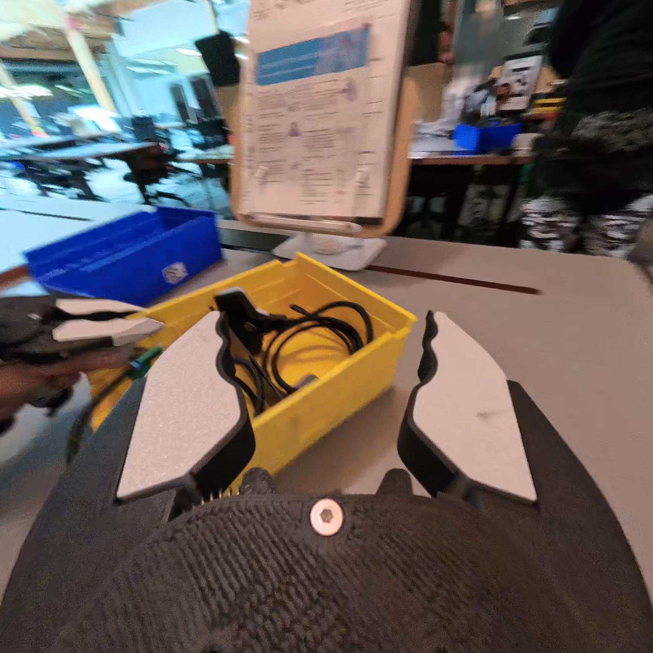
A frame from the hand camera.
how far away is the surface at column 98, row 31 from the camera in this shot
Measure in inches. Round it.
176
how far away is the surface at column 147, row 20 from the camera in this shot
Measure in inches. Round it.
180
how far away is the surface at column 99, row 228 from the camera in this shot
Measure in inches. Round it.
23
